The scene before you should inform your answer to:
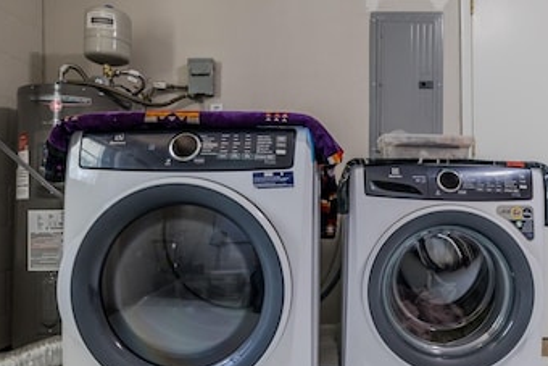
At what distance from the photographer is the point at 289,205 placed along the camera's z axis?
112 centimetres

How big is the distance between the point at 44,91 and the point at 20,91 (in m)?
0.13

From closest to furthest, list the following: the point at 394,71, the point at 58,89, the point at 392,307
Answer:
the point at 392,307 < the point at 58,89 < the point at 394,71

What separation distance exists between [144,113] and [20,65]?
4.59 feet

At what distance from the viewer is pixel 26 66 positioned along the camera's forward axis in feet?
7.63

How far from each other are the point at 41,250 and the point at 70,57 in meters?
1.13

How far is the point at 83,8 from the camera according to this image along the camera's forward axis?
2474mm

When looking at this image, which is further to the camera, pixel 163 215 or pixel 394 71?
pixel 394 71

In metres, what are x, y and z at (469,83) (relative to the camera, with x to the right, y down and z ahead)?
(1.00, -0.51, 2.15)

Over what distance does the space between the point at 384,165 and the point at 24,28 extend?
194 cm

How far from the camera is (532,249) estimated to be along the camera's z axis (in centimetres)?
124

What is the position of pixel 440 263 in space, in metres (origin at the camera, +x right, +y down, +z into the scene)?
(0.59, 0.28, 1.47)

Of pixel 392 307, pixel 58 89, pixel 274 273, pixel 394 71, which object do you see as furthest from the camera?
pixel 394 71

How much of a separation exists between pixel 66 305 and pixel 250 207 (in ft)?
1.72

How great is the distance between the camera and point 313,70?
2297mm

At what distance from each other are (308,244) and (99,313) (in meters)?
0.56

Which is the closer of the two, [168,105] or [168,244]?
[168,244]

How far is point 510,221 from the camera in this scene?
4.12 ft

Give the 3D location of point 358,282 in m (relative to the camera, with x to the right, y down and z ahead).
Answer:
(0.27, 0.31, 1.32)

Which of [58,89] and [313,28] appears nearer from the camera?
[58,89]

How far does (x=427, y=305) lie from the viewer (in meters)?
1.44

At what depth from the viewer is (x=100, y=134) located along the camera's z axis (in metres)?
1.23

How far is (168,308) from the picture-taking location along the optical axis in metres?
1.23
